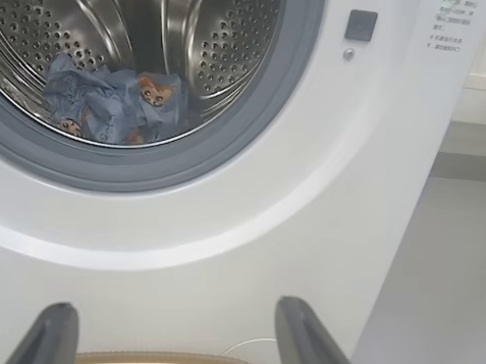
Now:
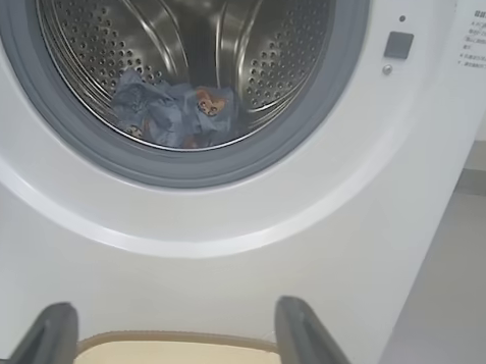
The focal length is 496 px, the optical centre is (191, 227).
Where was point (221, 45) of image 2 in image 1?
[167, 25]
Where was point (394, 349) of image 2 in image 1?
[362, 346]
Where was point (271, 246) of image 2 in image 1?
[226, 253]
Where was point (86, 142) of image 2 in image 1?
[7, 143]
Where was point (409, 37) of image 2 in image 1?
[372, 15]
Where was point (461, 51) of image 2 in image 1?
[431, 32]
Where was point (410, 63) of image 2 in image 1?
[374, 46]
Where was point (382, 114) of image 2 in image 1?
[344, 104]
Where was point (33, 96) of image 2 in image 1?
out of view
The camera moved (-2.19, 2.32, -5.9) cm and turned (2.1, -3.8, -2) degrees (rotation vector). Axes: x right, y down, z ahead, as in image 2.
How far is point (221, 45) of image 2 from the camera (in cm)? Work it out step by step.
Match in image 1: (167, 25)
Lens distortion: small
Corrected for the turn = (167, 25) rotated by (-2.1, 3.8, 2) degrees = (207, 46)
Disparity in x = 207 - 221 = -14 px
Pixels from centre = 207 - 191 = 16 px
Depth = (focal length * move right - pixels from centre * move ahead) / disparity = (496 * (-2.19) - 16 * (-5.9)) / (-14) = (-1086.24 - (-94.4)) / (-14) = -991.84 / (-14) = 70.8 cm
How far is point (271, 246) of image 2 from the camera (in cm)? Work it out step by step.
Match in image 1: (226, 253)
Lens distortion: small
Corrected for the turn = (226, 253) rotated by (-2.1, 3.8, 2) degrees = (258, 273)
Disparity in y = 273 - 246 = 27 px
Pixels from centre = 273 - 227 = 46 px
Depth = (focal length * move down - pixels from centre * move ahead) / disparity = (496 * 2.32 - 46 * (-5.9)) / 27 = (1150.72 - (-271.4)) / 27 = 1422.12 / 27 = 52.7 cm
